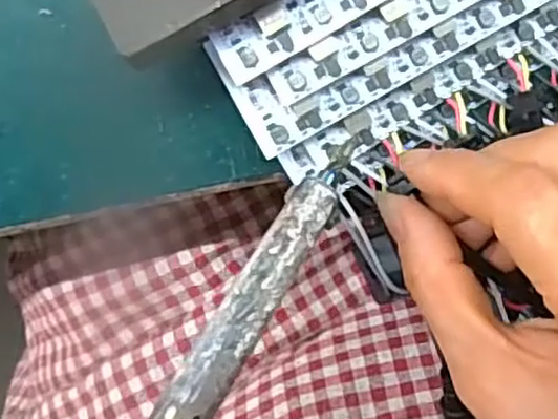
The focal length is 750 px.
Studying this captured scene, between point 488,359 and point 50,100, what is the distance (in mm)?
152

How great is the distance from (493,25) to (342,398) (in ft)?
0.507

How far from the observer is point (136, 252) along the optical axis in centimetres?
32.9

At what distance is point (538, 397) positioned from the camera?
0.198m

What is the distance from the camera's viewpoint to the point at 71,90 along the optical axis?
0.243 m

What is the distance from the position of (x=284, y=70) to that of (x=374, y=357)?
0.140 m

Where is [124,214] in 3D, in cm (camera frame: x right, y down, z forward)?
(-6.2, 0.1, 32.3)

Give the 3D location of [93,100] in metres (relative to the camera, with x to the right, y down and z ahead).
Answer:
(-0.057, -0.035, 0.244)

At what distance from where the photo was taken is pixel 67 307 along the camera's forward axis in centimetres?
33.8

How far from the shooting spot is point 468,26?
223 mm

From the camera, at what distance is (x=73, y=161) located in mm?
248

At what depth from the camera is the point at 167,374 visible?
13.07 inches

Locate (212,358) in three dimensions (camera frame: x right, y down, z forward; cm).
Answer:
(-1.4, 3.2, 18.0)

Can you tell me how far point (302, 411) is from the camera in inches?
11.76

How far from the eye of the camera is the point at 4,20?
0.237m
